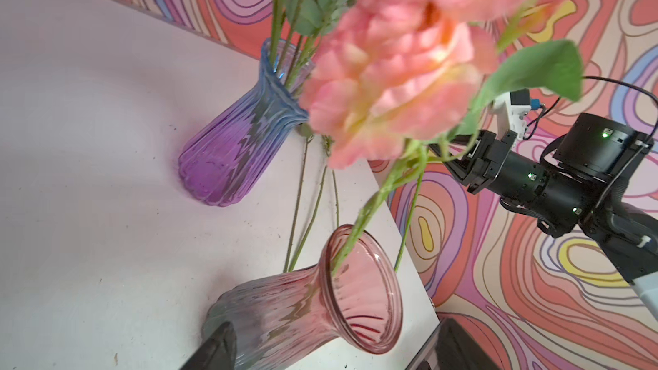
Input: If you were aiming the camera, would you swing it right or left to put the purple vase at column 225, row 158 dead centre?
[A] left
[B] right
Output: A
Input: Where would you grab the purple vase, its right or left side, to pull it out toward the nearest side edge of the image?
[A] left
[B] right
Output: A
